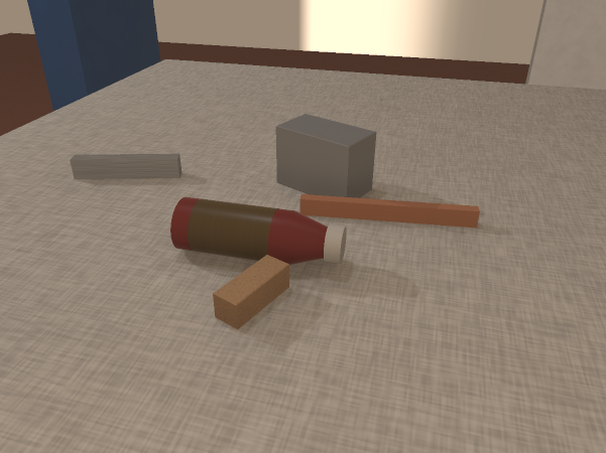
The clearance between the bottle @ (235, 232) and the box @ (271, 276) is 0.5 centimeters.
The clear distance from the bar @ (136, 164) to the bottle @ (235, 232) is 11.9 centimeters.
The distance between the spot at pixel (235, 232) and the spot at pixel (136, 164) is 20.9 centimeters.
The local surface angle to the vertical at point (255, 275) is 90 degrees.
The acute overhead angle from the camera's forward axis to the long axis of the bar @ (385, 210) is 82 degrees.
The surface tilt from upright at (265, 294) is 0 degrees.
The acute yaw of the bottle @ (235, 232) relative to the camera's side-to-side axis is 14 degrees.
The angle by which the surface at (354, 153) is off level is 90 degrees.
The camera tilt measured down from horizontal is 31 degrees.
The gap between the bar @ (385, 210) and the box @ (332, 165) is 0.9 centimeters.
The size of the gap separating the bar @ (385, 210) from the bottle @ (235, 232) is 5.4 centimeters.
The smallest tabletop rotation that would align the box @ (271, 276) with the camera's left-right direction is 54 degrees.
